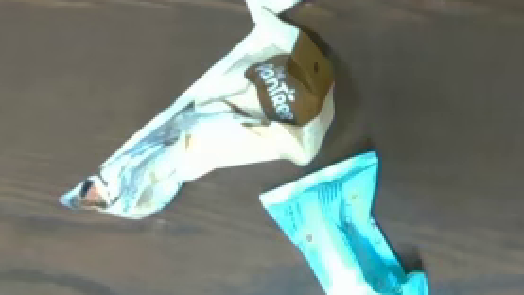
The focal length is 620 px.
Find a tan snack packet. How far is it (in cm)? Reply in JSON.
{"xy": [254, 110], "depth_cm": 43.6}
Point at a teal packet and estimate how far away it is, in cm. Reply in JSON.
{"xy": [320, 205], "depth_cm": 39.8}
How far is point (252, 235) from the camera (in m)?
0.447
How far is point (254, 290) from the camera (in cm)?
43.3
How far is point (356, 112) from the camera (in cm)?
46.2
